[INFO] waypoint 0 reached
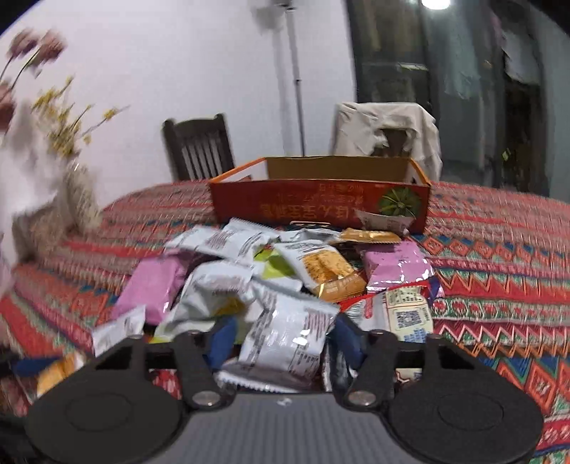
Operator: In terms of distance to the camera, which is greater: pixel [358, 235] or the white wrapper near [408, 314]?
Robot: pixel [358, 235]
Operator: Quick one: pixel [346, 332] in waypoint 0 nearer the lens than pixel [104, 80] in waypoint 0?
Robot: yes
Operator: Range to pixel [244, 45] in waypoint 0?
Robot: 1.13 meters
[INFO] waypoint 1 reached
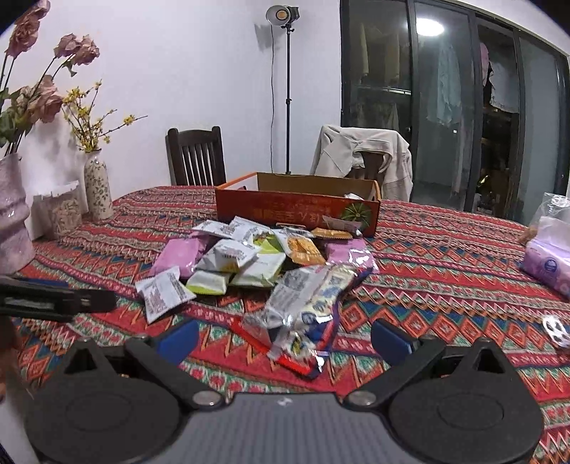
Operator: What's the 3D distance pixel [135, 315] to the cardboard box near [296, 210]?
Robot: 0.32 meters
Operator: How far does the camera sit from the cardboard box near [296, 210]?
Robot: 0.47 meters
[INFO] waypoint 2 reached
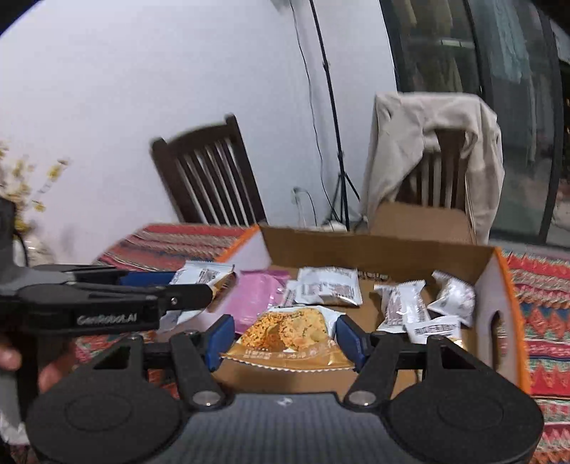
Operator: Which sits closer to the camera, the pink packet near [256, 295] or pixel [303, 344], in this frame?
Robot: pixel [303, 344]
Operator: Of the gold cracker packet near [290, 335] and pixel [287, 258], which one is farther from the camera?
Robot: pixel [287, 258]
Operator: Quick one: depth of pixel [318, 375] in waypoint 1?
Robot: 0.20 meters
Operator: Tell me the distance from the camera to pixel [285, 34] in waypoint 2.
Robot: 1.04 meters
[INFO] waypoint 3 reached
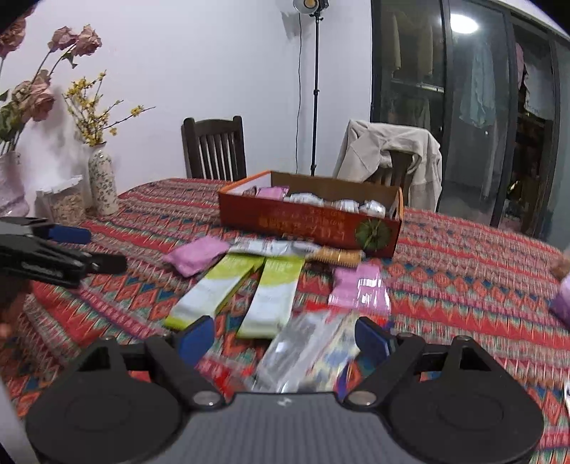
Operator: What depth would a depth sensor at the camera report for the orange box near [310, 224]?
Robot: 0.41 meters
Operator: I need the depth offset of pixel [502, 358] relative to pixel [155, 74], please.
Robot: -0.47 meters
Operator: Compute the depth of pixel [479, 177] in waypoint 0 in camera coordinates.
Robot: 1.68 meters
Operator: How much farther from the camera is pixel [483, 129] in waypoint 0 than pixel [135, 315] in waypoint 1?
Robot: 1.32 meters
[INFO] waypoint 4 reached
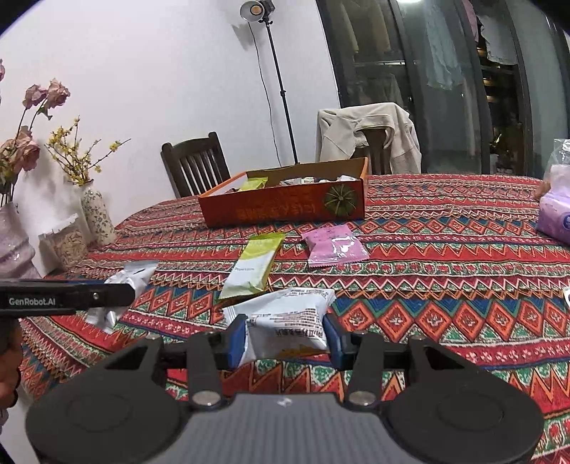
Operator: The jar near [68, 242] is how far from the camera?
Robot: 0.50 meters
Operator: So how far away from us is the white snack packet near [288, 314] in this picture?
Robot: 0.13 meters
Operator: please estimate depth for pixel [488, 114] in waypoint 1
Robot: 1.88 meters
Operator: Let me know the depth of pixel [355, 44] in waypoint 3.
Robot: 1.35 meters
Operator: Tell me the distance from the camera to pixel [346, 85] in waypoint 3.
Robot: 1.51 meters
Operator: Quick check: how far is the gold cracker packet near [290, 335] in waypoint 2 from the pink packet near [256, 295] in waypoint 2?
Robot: 0.17 meters
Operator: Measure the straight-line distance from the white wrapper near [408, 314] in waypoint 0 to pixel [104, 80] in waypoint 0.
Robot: 0.91 meters
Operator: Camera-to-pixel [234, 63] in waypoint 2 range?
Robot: 0.83 meters
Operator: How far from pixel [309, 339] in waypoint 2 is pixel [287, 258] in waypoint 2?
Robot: 0.25 meters
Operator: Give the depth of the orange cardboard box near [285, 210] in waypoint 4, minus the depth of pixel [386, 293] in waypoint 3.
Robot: 0.16 meters
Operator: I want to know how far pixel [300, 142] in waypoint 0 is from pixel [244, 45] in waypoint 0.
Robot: 0.75 meters
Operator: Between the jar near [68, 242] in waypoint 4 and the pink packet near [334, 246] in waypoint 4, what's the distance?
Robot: 0.64 meters
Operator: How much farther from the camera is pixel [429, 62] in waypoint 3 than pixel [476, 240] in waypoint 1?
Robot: 0.93 meters
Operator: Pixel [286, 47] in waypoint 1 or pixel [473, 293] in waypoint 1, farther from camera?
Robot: pixel [286, 47] in waypoint 1
